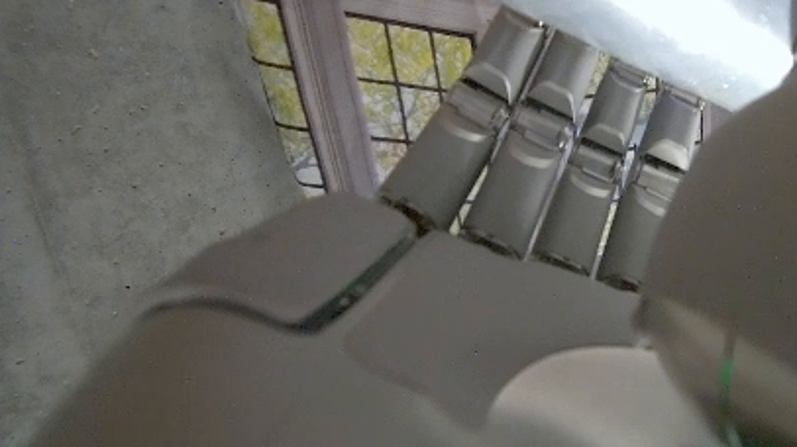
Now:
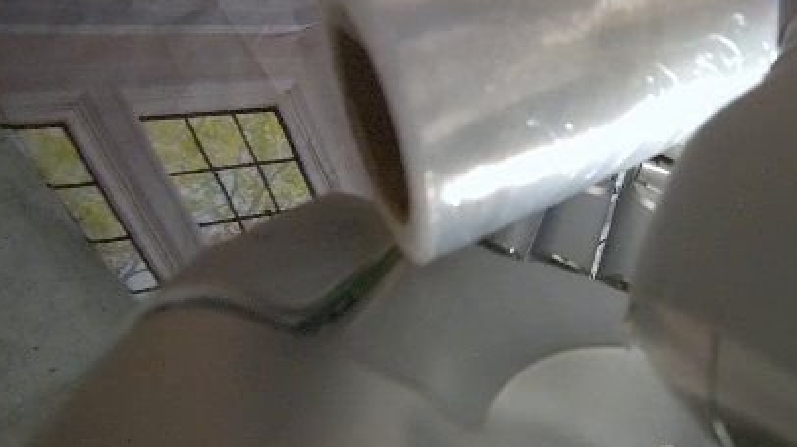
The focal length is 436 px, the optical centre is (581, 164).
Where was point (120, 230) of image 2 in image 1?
[303, 121]
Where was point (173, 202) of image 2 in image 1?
[354, 108]
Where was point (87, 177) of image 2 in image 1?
[287, 60]
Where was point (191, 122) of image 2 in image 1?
[389, 29]
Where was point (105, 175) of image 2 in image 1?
[302, 63]
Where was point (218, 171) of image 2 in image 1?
[402, 87]
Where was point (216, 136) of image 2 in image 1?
[409, 50]
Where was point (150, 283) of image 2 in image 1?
[316, 179]
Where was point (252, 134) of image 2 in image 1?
[443, 57]
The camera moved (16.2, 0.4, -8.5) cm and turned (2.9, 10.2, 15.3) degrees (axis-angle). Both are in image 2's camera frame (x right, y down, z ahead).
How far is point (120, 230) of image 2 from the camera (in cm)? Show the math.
In image 1: (303, 121)
Lens distortion: small
Without the rotation = (303, 121) rotated by (-2.9, -10.2, -15.3) degrees = (180, 236)
Shift in x = 180 - 120 = 60 px
Pixels from centre = 180 - 581 = -401 px
Depth = (focal length * move right - pixels from centre * move ahead) / shift = (436 * 16.2 - (-401) * (-8.5)) / 60 = (7063.2 - 3408.5) / 60 = 3654.7 / 60 = 60.9 cm
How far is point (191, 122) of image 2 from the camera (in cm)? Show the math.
In image 1: (389, 29)
Lens distortion: small, but non-square pixels can throw off triangulation
Depth ≈ 58.8 cm
